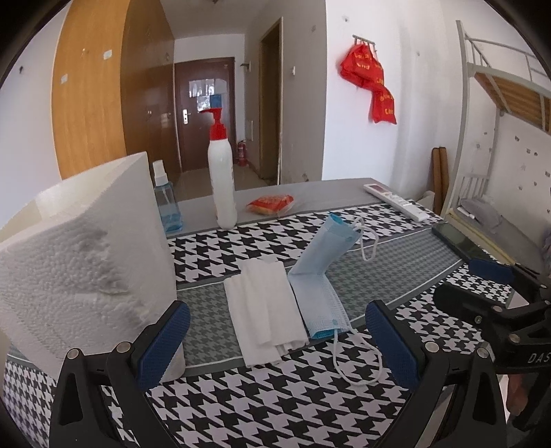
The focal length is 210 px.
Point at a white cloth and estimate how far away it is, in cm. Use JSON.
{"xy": [264, 313], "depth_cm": 19.9}
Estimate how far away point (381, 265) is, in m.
0.272
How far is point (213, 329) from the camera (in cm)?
19.4
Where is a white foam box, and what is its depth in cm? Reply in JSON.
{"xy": [119, 257], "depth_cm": 8.8}
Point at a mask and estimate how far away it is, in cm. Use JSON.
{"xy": [322, 310], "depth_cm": 19.9}
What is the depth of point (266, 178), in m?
2.841
